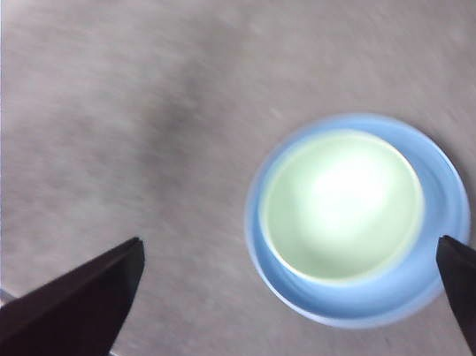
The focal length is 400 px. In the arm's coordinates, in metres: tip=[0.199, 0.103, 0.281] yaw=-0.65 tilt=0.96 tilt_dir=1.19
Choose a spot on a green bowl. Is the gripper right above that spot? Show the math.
Green bowl: at (343, 206)
Where the gripper would land: (398, 340)
Gap right in the picture: about -0.036 m
Gap up in the picture: about 0.121 m
Picture right, in the arm's axes = (cos(yaw), sin(yaw)) = (cos(-0.65), sin(-0.65)) = (0.796, -0.605)
Picture up, in the arm's axes = (-sin(yaw), cos(yaw)) = (0.605, 0.796)
Move = gap right * picture right + gap up * picture up = -0.036 * (0.796, -0.605) + 0.121 * (0.605, 0.796) = (0.045, 0.118) m
Target = tip + move = (0.199, 0.103) + (0.045, 0.118) = (0.244, 0.221) m
Length of the move = sqrt(0.045^2 + 0.118^2) = 0.126 m
Lined up (within 0.02 m)? 0.126 >= 0.02, so no
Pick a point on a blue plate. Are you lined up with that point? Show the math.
Blue plate: at (438, 175)
Where the gripper would land: (398, 340)
Gap right in the picture: about 0.057 m
Gap up in the picture: about 0.135 m
Picture right, in the arm's axes = (cos(yaw), sin(yaw)) = (cos(-0.65), sin(-0.65)) = (0.796, -0.605)
Picture up, in the arm's axes = (-sin(yaw), cos(yaw)) = (0.605, 0.796)
Move = gap right * picture right + gap up * picture up = 0.057 * (0.796, -0.605) + 0.135 * (0.605, 0.796) = (0.127, 0.073) m
Target = tip + move = (0.199, 0.103) + (0.127, 0.073) = (0.326, 0.176) m
Length of the move = sqrt(0.127^2 + 0.073^2) = 0.146 m
Lined up (within 0.02 m)? 0.146 >= 0.02, so no
